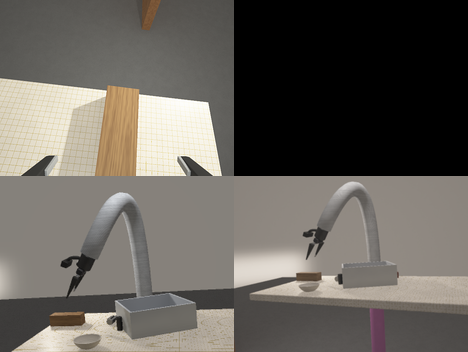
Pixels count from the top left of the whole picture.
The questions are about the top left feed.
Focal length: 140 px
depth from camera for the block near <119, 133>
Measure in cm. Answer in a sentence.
Along the camera's viewing axis, the block near <119, 133> is 18.8 cm out.
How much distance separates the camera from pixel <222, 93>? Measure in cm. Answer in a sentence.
Measured from the camera, pixel <222, 93> is 112.6 cm away.
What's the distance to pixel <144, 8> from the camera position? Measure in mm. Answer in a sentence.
Pixel <144, 8> lies at roughly 1322 mm from the camera.
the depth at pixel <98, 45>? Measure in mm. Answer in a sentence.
The estimated depth of pixel <98, 45> from the camera is 1207 mm.
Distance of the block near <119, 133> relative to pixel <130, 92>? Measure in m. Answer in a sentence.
Pixel <130, 92> and the block near <119, 133> are 0.062 m apart.
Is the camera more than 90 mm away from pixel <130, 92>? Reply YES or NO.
YES
